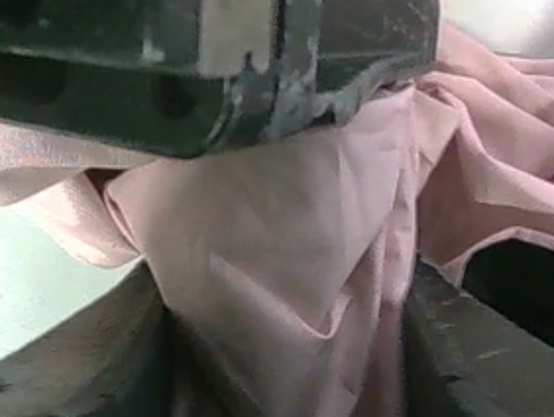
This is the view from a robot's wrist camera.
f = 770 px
Need to know the nearer one: pixel (378, 140) or pixel (468, 109). Tell me briefly.
Answer: Pixel (378, 140), by the look of it.
Need to know the nearer one: pixel (103, 93) or pixel (323, 201). Tell me briefly.
Answer: Pixel (103, 93), by the look of it.
i need the depth for pixel (268, 233)
Answer in a sentence.
Answer: The depth is 3.8 in.
Estimate depth: pixel (217, 315). Answer in a sentence.
Answer: I'd say 3.9 in.
How far do you reckon pixel (323, 201) is from pixel (435, 374)? Answer in a sentence.
Answer: It's about 1.0 in.
